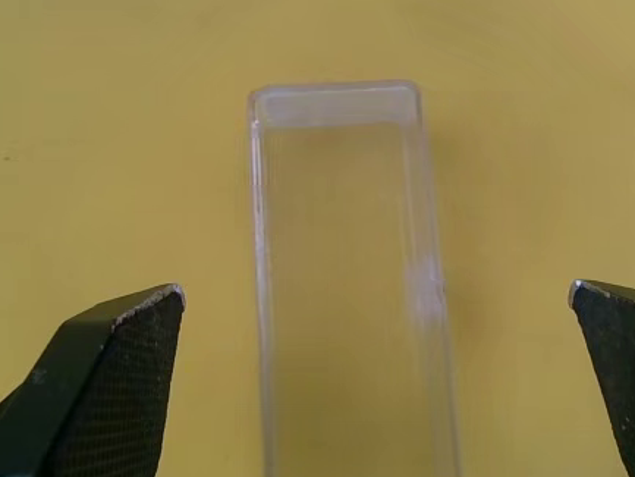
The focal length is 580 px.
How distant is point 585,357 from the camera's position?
4.05 inches

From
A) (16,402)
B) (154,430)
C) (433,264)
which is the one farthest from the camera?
(433,264)

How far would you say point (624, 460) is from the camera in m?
0.084

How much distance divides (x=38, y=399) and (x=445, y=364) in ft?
0.248

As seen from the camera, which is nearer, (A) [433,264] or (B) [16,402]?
(B) [16,402]

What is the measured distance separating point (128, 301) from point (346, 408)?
48mm

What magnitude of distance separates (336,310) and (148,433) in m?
0.048

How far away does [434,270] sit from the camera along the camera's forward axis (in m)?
0.119

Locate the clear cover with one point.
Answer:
(351, 330)

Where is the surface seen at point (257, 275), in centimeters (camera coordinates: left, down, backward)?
(1.3, 0.8, -12.0)

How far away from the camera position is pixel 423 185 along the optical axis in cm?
12.4

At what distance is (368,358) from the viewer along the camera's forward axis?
0.375 ft

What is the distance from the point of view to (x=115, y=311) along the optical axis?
0.081 metres

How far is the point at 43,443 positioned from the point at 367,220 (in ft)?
0.266

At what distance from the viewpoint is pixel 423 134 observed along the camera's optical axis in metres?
0.127

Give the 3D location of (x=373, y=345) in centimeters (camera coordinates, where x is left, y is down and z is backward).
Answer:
(-1.2, 2.2, -11.6)

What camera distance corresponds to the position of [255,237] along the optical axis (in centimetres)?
12.3
